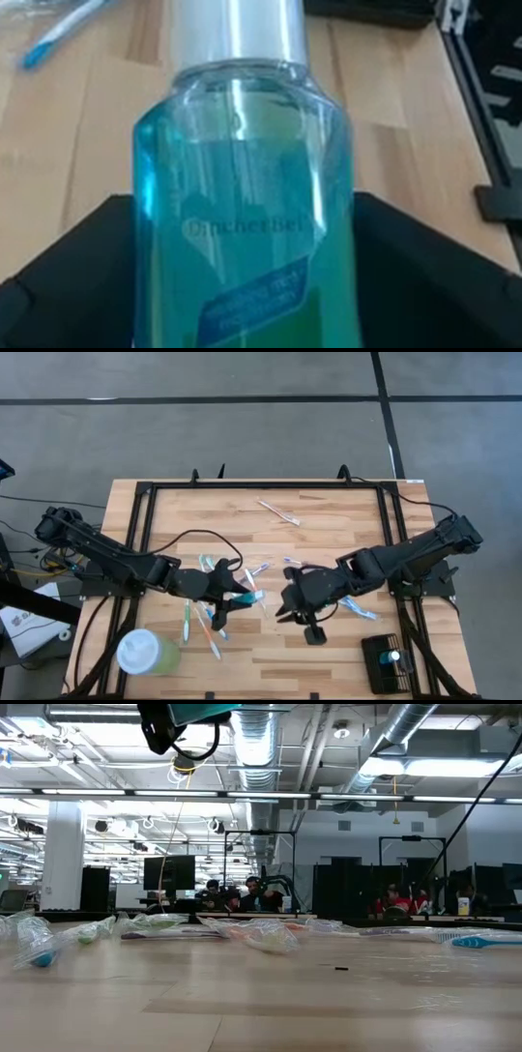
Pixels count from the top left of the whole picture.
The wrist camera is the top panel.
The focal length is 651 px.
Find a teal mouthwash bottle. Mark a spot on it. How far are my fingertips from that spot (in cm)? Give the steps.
Where the fingertips would meet: pixel (246, 219), depth ≈ 11.0 cm
Teal mouthwash bottle: pixel (240, 238), depth ≈ 9.0 cm
Forward = object depth − fingertip depth = 9.0 − 11.0 = -2.0 cm
Right of the fingertips ≈ -0.3 cm
Down from the fingertips ≈ -0.1 cm
Distance = √(forward² + right² + down²) = √((-2.0)² + (-0.3)² + (-0.1)²) = 2.0 cm
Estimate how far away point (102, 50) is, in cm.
43.1
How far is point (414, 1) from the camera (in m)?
0.528
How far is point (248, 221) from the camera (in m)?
0.091
